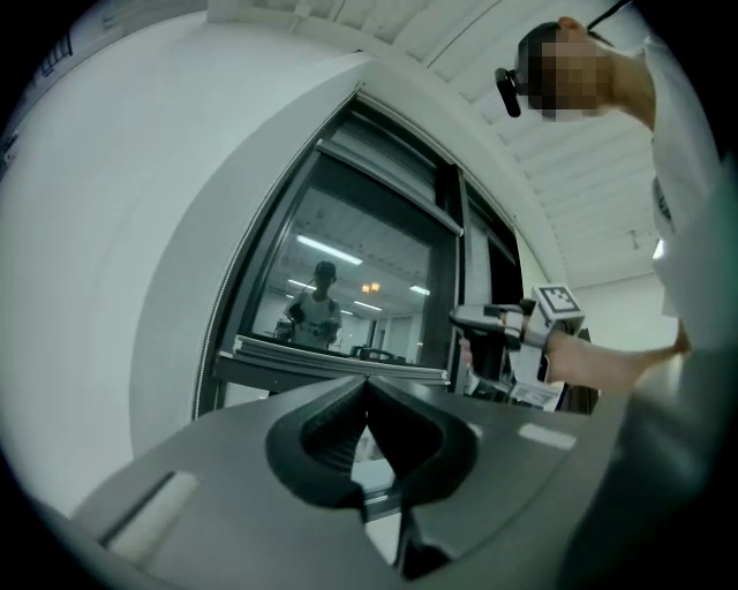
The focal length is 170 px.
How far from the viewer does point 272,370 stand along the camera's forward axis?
362 mm

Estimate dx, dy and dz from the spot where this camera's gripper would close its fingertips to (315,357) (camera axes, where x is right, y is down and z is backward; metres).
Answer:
(-0.142, 0.117, -0.312)

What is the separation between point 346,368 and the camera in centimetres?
45.4

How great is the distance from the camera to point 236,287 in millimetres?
344

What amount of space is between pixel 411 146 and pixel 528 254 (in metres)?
1.595

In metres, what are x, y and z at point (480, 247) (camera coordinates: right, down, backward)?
(0.914, -0.364, -1.248)

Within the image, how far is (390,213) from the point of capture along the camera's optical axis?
700mm

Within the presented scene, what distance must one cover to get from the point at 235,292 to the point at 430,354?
2.368 feet

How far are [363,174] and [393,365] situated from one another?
0.677 meters

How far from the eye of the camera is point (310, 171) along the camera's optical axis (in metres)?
0.476

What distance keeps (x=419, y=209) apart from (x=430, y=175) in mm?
652

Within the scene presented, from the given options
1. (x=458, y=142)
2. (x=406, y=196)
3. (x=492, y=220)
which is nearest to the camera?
(x=406, y=196)

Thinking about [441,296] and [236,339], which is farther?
[441,296]

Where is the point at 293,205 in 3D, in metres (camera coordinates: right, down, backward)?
(-0.211, -0.246, -0.445)

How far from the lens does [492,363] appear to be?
0.204 meters

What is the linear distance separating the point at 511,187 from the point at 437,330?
140.5cm

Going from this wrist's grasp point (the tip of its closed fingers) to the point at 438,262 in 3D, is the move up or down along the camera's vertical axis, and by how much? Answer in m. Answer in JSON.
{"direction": "up", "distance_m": 0.197}

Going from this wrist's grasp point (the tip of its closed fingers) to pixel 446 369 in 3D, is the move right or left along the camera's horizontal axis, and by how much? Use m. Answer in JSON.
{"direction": "right", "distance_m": 0.316}

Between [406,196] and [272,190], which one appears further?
[406,196]

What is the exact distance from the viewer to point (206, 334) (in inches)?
10.78

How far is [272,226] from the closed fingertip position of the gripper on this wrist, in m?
0.441

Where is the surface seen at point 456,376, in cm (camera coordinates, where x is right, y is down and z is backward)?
(35.8, 34.3, -62.1)

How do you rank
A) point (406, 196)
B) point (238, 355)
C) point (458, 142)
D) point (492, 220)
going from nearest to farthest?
point (238, 355) → point (406, 196) → point (458, 142) → point (492, 220)

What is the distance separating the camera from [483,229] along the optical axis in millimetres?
1294

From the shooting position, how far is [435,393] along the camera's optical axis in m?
0.074

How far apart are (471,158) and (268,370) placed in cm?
161.0

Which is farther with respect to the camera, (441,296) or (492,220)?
(492,220)
